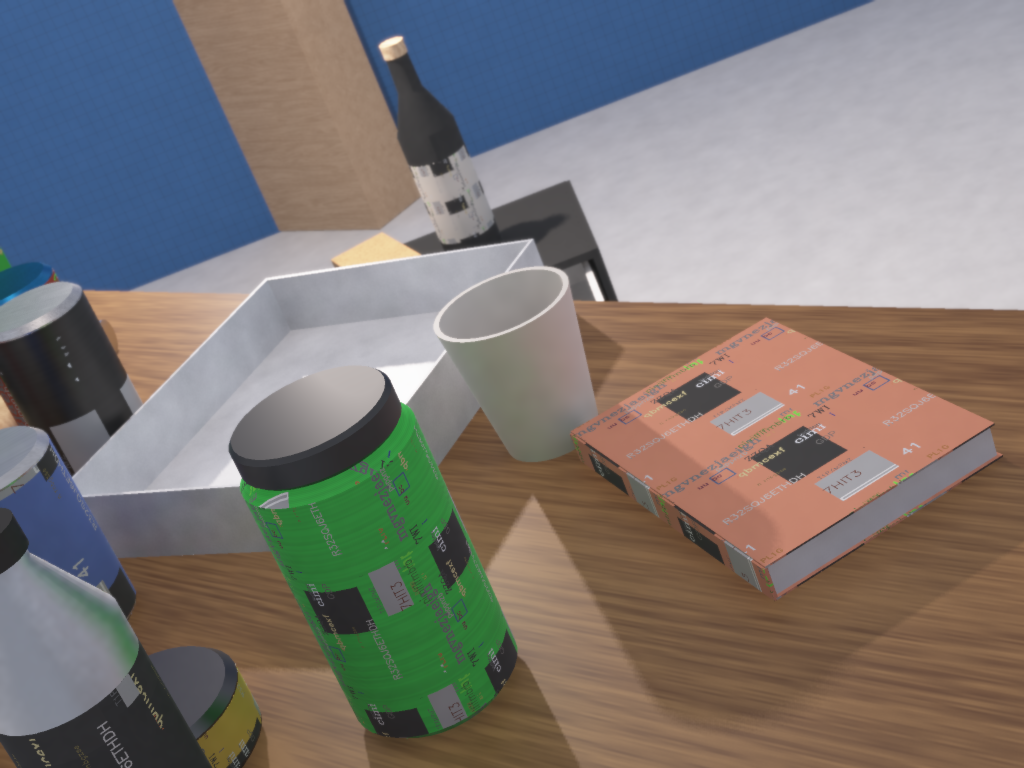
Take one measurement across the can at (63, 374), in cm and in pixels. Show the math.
Real size: about 10.3 cm
Opposite edges: (21, 295), (101, 446)
Size in the image = sqrt((101 - 21)^2 + (446 - 295)^2) = 171 px
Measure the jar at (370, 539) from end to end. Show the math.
Real size: about 15.9 cm
Opposite edges: (292, 382), (462, 723)
Size in the image = sqrt((462 - 292)^2 + (723 - 382)^2) = 381 px
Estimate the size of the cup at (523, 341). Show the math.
Real size: about 9.4 cm
Opposite edges: (486, 280), (576, 427)
Size in the image = sqrt((576 - 486)^2 + (427 - 280)^2) = 172 px
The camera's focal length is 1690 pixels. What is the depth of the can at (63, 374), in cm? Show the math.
Depth = focal length * real size / size in the image = 1690 * 10.3 / 171 = 101.8 cm
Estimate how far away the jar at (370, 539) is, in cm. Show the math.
Depth = focal length * real size / size in the image = 1690 * 15.9 / 381 = 70.5 cm
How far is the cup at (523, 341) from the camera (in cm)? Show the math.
Depth = focal length * real size / size in the image = 1690 * 9.4 / 172 = 92.4 cm
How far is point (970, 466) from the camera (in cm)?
73.8
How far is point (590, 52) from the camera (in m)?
3.814
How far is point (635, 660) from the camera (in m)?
0.710
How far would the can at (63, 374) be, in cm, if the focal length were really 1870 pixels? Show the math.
Depth = focal length * real size / size in the image = 1870 * 10.3 / 171 = 112.6 cm
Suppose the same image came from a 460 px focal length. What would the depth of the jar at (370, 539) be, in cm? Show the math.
Depth = focal length * real size / size in the image = 460 * 15.9 / 381 = 19.2 cm
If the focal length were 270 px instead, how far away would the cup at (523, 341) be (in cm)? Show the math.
Depth = focal length * real size / size in the image = 270 * 9.4 / 172 = 14.8 cm
